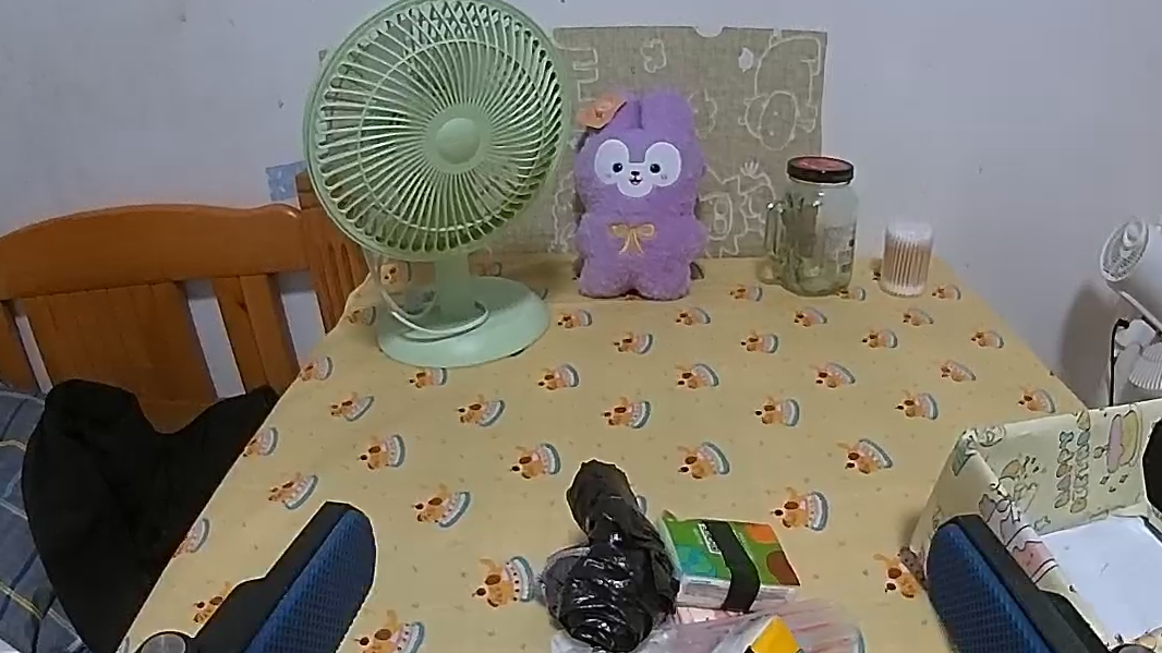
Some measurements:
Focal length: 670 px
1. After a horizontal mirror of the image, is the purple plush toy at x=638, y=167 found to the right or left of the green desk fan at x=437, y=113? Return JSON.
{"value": "left"}
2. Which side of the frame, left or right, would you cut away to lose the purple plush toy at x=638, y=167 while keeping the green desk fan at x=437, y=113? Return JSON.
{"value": "right"}
